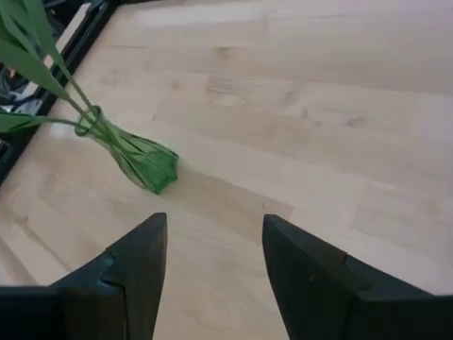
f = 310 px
### Check the distance from my fingertips to the green vase at (144, 164).
25.7 centimetres

